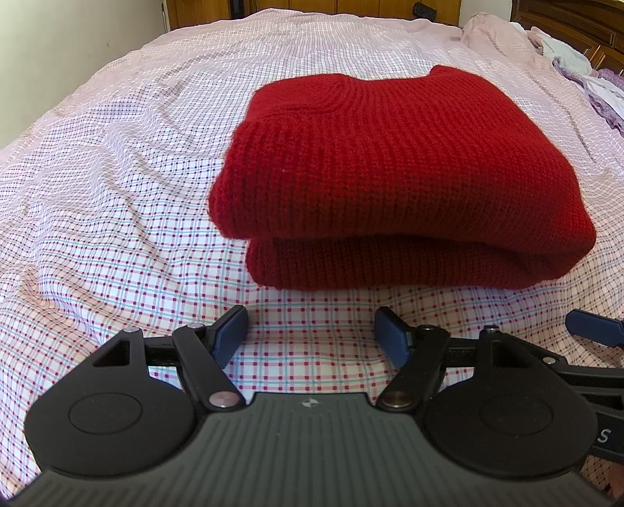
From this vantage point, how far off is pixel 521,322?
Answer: roughly 14.5 cm
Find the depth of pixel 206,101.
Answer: roughly 34.6 cm
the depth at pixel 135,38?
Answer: roughly 170.8 cm
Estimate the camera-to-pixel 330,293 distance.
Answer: roughly 16.2 cm
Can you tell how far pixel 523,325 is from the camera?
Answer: roughly 14.4 cm
